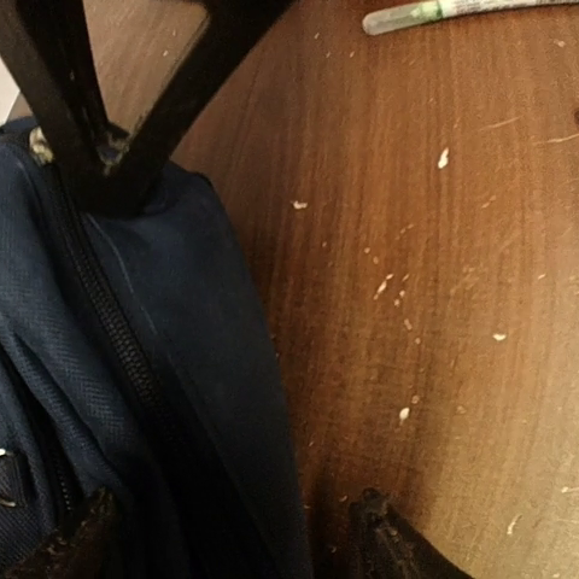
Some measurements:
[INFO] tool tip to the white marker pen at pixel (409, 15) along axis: 146 mm
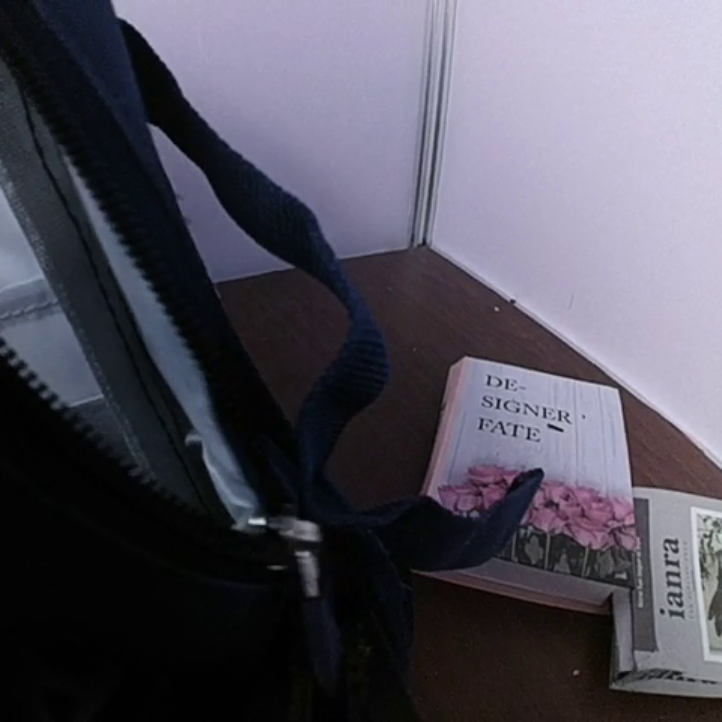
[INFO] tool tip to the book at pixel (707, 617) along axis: 93 mm
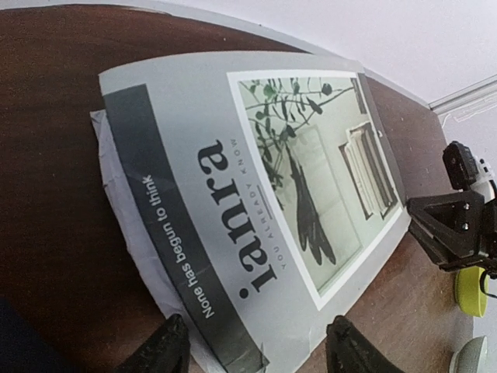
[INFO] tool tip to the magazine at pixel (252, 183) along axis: 51 mm
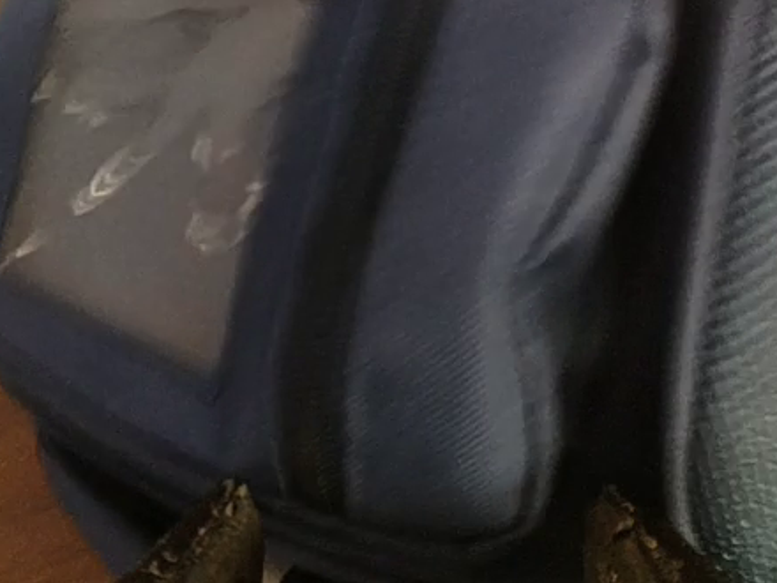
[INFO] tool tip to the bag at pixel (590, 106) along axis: 12 mm
